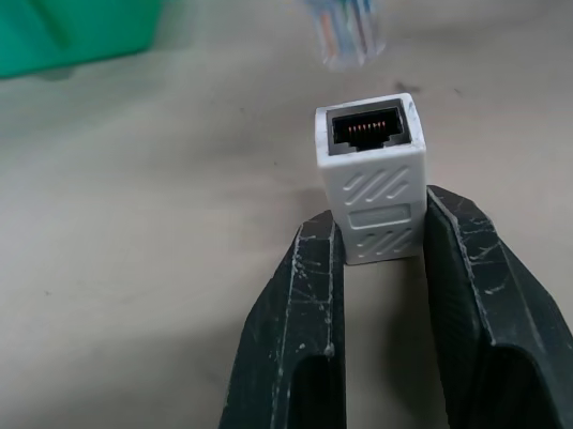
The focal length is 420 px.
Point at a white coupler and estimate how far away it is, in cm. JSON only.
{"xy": [374, 177], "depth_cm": 8.2}
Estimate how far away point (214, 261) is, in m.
0.101
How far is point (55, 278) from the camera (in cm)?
10.6
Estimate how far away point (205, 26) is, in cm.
17.4
